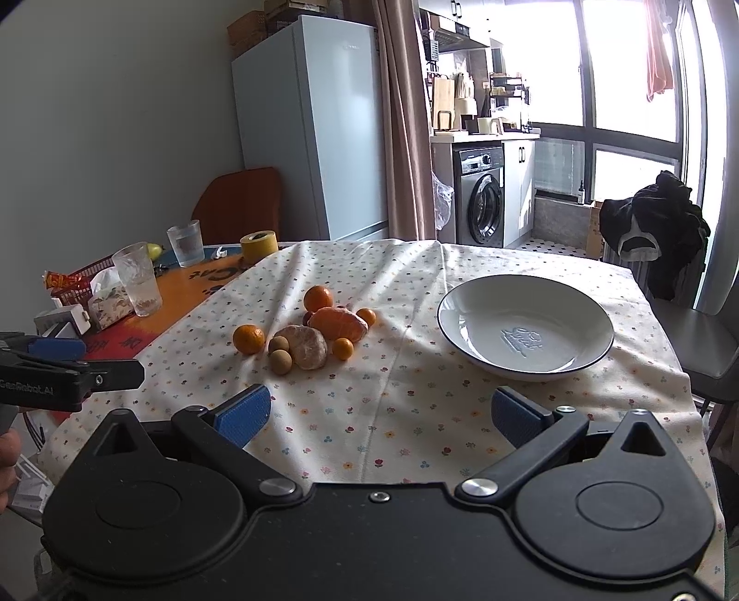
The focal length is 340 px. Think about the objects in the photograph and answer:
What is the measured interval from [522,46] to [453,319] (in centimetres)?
298.9

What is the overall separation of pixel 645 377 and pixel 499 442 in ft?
0.64

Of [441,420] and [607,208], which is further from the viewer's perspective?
[607,208]

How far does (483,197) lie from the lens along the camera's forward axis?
1915 millimetres

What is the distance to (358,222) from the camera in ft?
4.31

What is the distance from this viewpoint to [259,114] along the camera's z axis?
1.18 meters

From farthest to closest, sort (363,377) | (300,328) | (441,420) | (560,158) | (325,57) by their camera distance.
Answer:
(560,158) → (325,57) → (300,328) → (363,377) → (441,420)

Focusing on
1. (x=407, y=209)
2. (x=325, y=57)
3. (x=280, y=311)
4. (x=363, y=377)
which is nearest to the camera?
(x=363, y=377)

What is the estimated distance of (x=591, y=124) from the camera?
6.726 feet

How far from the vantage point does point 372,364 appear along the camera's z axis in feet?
1.23

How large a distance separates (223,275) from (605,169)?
9.212ft

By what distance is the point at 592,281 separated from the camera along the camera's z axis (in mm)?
491

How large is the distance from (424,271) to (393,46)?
3.681 feet

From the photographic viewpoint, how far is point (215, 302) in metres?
0.54

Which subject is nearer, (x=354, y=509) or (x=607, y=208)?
(x=354, y=509)

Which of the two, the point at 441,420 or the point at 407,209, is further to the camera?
the point at 407,209

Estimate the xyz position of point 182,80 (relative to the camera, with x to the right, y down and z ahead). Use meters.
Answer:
(-0.828, -0.942, 1.036)

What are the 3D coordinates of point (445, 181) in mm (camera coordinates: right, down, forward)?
(347, -654, 1721)

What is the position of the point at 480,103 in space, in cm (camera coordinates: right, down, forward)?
(85.5, -170.7, 247.8)

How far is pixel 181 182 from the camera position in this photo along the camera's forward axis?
3.978ft

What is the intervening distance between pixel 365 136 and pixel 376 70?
0.29m

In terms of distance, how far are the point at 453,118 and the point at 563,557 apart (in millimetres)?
2075

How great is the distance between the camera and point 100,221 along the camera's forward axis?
97.5 cm
